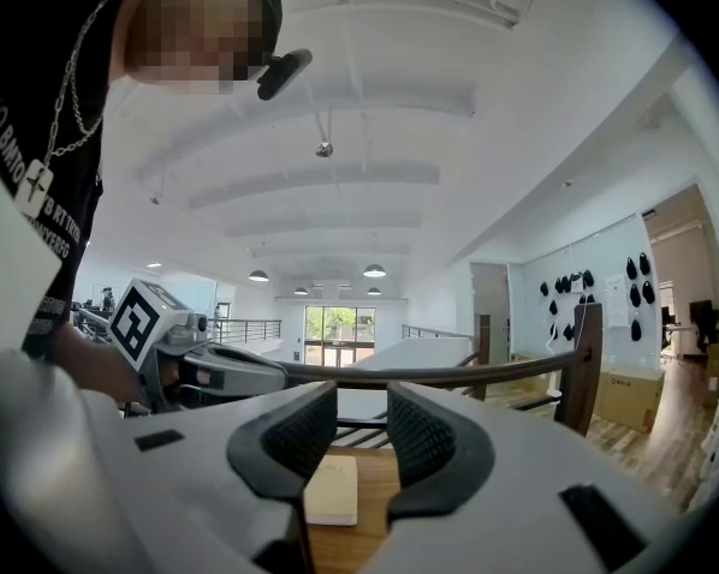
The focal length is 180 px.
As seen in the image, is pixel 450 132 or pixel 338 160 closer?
pixel 450 132

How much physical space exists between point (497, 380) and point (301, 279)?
585.5 centimetres

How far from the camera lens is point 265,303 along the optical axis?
18.216ft

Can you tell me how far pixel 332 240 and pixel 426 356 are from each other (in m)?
3.767

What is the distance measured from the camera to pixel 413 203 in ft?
11.362

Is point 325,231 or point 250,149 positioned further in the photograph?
point 325,231

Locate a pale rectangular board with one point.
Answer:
(332, 488)

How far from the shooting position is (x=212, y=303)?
4739 millimetres

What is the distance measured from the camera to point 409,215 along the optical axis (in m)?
3.888

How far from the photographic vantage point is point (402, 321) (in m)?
5.416

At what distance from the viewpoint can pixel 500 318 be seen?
2.971 m

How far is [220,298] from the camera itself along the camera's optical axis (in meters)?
4.971

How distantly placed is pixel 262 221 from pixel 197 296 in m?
3.240

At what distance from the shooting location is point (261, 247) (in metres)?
5.127

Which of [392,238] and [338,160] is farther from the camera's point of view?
[392,238]

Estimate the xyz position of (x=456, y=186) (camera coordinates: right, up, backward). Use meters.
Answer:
(1.373, 1.438, -2.224)

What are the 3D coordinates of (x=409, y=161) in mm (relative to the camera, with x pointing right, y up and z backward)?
(791, 2019, -2530)

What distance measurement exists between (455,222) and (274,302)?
5475 mm
